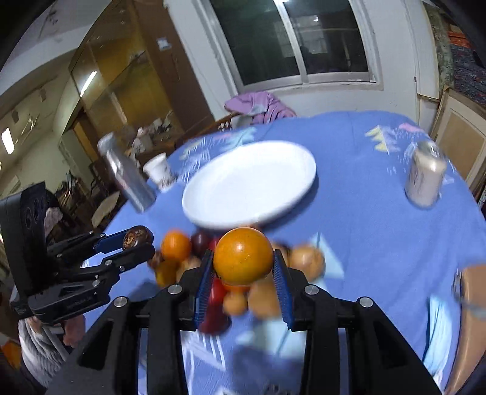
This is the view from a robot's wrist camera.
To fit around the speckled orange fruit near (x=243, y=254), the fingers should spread 1.4 in.
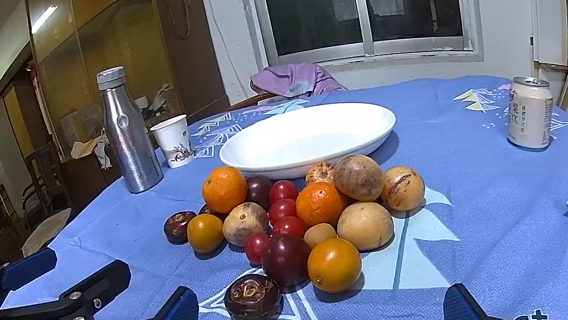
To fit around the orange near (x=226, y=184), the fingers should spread 1.8 in.
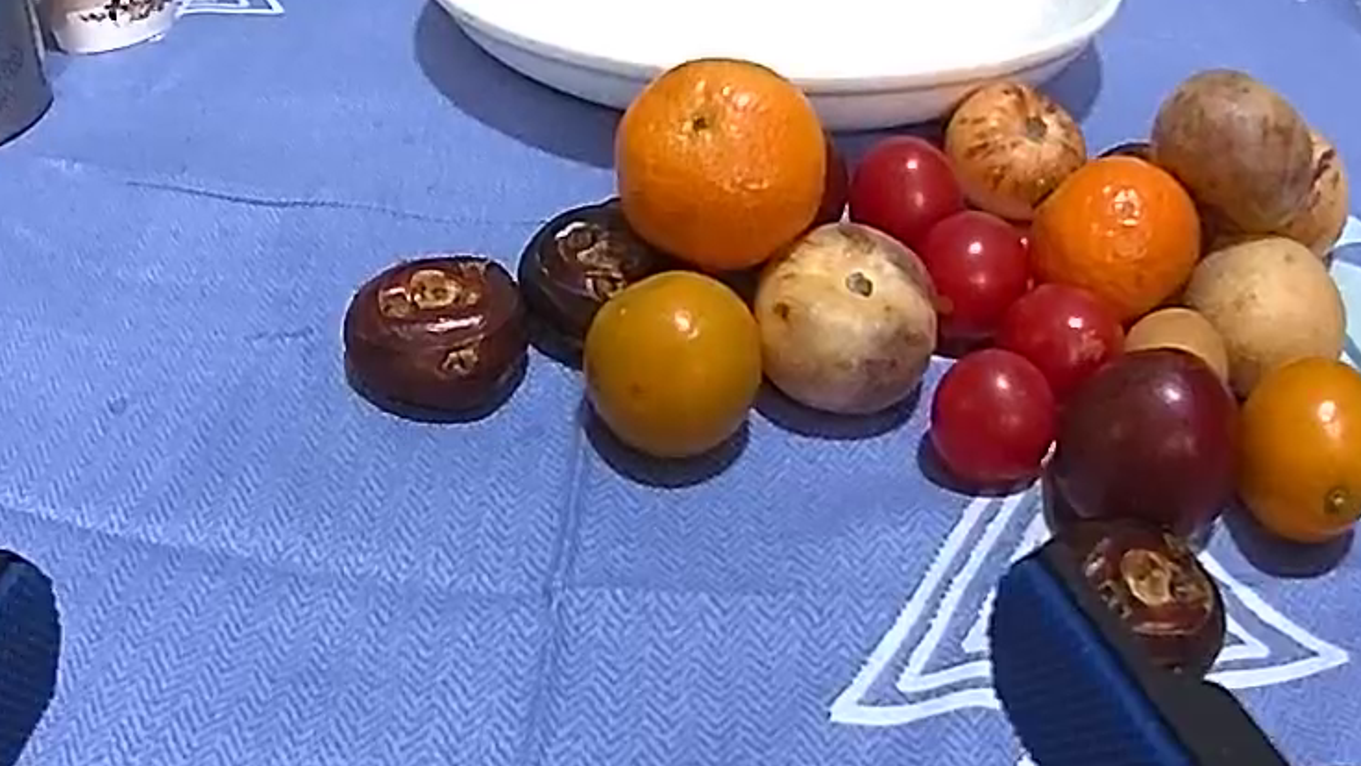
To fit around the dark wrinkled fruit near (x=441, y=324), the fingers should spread 1.6 in.
